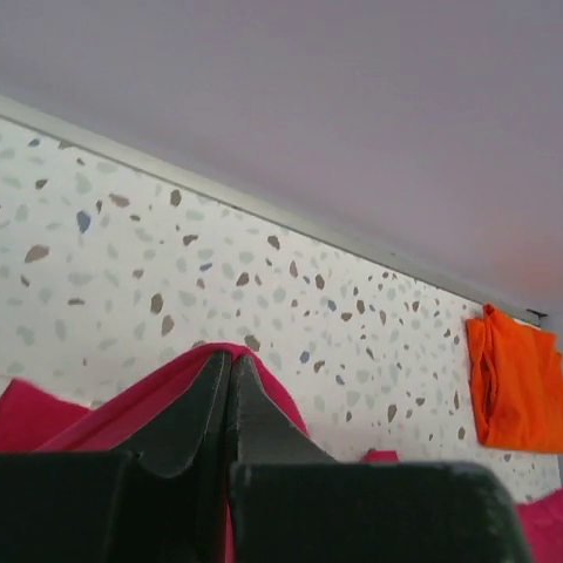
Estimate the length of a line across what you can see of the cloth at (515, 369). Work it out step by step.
Actual size ≈ 20.1 cm
Edge pixels: (506, 316), (529, 450)
Apparent size = √((529 - 506)² + (450 - 316)²) = 136 px
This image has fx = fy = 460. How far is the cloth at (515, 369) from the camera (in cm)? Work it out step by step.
Distance = focal length × actual size / apparent size = 460 × 20.1 / 136 = 68.0 cm
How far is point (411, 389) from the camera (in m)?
0.608
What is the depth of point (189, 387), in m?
0.108
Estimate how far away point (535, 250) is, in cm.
63.3
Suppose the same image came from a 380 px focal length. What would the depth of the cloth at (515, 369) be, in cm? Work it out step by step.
Distance = focal length × actual size / apparent size = 380 × 20.1 / 136 = 56.2 cm
